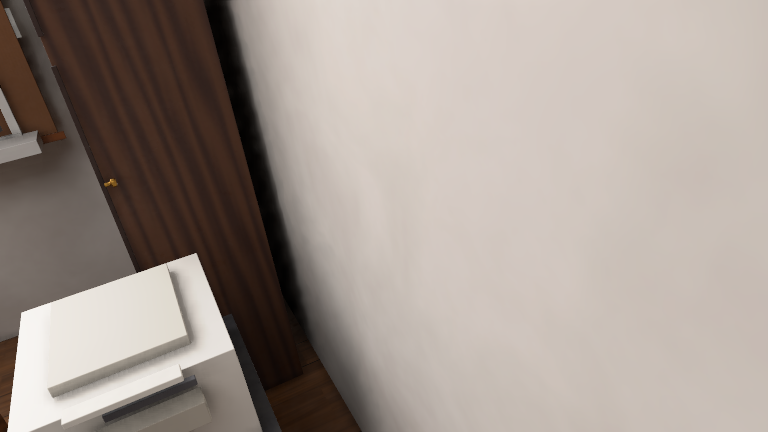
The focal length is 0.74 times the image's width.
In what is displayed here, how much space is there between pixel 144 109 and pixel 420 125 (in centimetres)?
103.1

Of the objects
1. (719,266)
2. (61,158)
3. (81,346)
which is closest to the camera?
(719,266)

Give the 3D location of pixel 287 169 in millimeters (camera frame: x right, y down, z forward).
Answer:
(-269, -130, 1606)

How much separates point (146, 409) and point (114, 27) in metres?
0.91

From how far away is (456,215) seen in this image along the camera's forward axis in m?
0.75

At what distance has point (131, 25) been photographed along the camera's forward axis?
1425 millimetres

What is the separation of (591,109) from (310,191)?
40.87 inches

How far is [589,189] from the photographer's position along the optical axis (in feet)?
1.64

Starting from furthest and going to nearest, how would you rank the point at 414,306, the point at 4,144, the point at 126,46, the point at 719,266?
the point at 4,144, the point at 126,46, the point at 414,306, the point at 719,266

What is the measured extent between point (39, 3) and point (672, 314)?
4.773 ft

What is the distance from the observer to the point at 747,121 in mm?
350

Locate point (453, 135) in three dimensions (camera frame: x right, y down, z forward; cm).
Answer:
(8.3, -9.6, 68.7)

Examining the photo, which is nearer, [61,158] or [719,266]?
[719,266]

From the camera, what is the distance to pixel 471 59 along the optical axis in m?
0.60

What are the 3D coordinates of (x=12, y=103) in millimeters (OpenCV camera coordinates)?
(-1342, -406, 2080)

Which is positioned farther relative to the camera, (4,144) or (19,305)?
(19,305)

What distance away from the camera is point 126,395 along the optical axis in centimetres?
109.5

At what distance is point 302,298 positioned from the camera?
2099 mm

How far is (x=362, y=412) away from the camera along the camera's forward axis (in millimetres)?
1768

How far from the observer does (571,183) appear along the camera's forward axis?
519 mm

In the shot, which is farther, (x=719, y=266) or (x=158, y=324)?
(x=158, y=324)

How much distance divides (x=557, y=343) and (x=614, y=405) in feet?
0.28

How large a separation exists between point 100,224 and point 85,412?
1.64 metres
